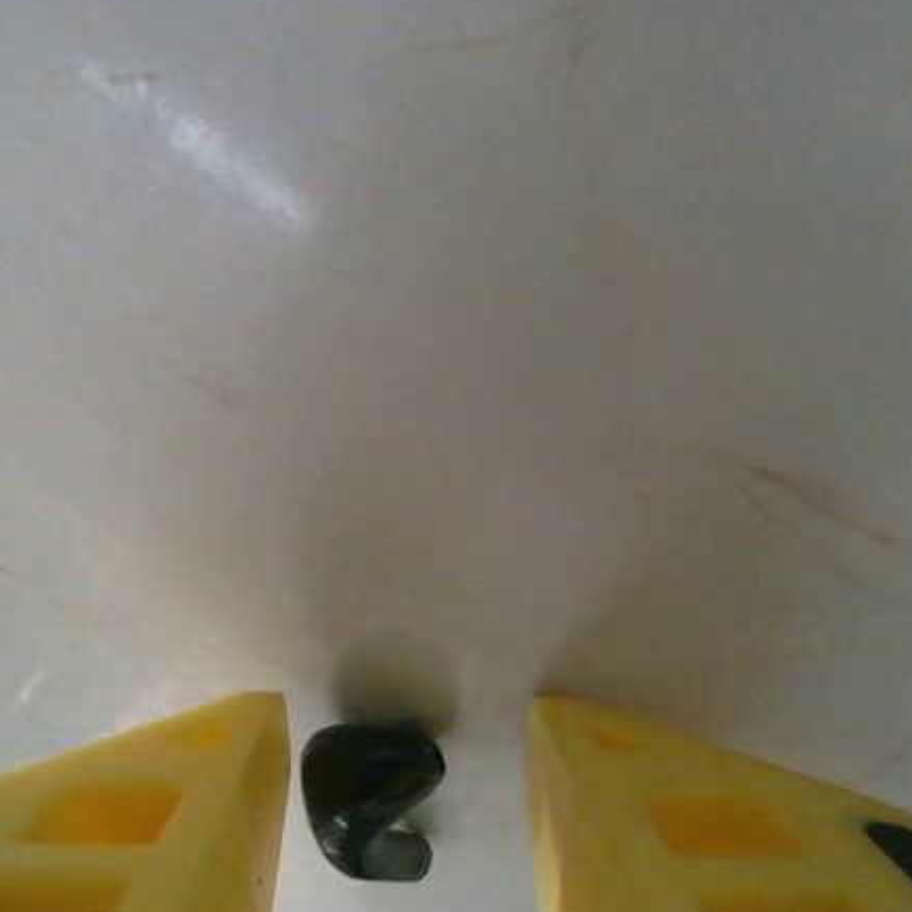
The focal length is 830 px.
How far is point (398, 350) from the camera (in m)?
0.069
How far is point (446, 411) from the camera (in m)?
0.071
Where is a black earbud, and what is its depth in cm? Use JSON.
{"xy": [362, 789], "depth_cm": 9.1}
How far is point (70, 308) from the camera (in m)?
0.074
